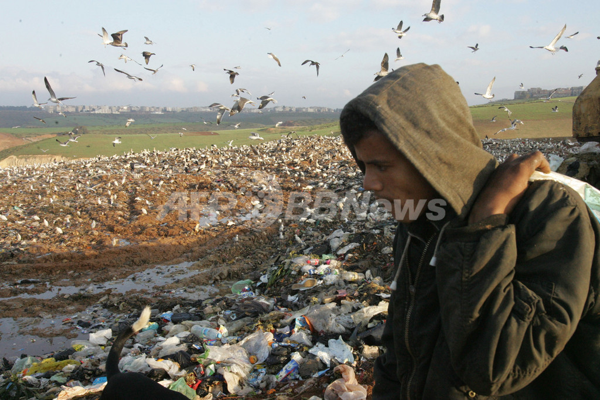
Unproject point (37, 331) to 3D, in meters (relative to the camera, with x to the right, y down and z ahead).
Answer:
(-3.19, 1.60, 4.62)

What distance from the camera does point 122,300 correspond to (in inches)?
208

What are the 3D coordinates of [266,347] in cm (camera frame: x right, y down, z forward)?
(-30, 130, 335)

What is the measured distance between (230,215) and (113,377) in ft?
22.4

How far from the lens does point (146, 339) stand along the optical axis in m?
4.03

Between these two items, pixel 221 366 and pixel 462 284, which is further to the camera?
pixel 221 366

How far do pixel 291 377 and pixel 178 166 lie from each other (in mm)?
11287

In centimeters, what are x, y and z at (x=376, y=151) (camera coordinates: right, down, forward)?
(21, -13, 105)

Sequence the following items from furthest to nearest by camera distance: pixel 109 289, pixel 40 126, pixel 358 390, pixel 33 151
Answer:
pixel 40 126 → pixel 33 151 → pixel 109 289 → pixel 358 390

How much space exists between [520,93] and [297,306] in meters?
55.3

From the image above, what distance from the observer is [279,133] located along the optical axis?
29719 mm

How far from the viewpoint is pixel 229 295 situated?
209 inches

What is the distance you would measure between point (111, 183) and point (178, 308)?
7.38 metres

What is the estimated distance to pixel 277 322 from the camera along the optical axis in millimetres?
3924

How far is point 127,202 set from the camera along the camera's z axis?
32.2 feet

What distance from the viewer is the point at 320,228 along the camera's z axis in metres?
7.43

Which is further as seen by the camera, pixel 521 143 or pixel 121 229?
pixel 521 143

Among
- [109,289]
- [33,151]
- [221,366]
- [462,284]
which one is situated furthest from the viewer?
[33,151]

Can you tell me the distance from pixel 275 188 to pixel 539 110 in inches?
1069

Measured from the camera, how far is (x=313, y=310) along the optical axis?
3.82m

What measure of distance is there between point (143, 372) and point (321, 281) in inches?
91.9

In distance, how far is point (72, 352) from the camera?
3.83 meters

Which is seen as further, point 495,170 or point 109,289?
point 109,289
